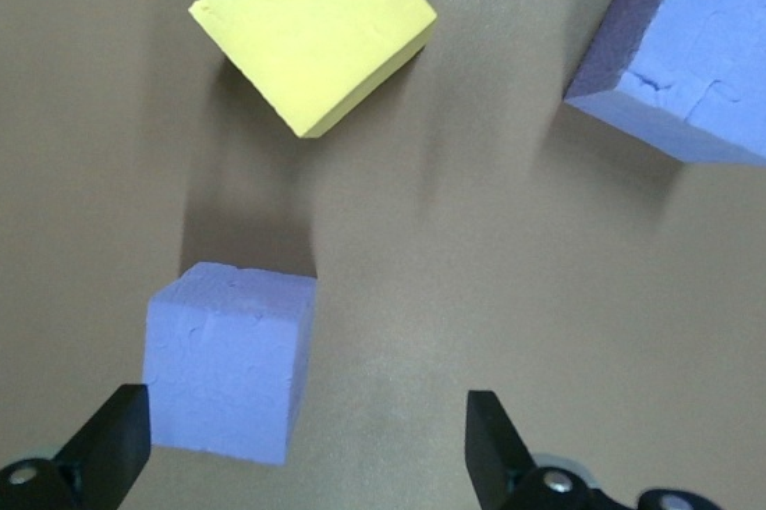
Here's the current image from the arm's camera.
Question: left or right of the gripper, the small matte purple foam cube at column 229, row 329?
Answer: Left.

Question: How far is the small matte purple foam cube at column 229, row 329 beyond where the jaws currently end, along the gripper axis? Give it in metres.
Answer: 0.039 m.

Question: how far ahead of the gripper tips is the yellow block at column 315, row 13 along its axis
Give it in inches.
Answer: 1.2 in.

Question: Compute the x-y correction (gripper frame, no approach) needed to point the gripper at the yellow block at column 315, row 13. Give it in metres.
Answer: Right by 0.001 m, up by 0.128 m.

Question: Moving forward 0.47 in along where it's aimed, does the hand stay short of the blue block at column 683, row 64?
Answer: Yes.

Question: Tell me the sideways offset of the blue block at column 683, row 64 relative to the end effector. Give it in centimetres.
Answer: Right by 12.4 cm.

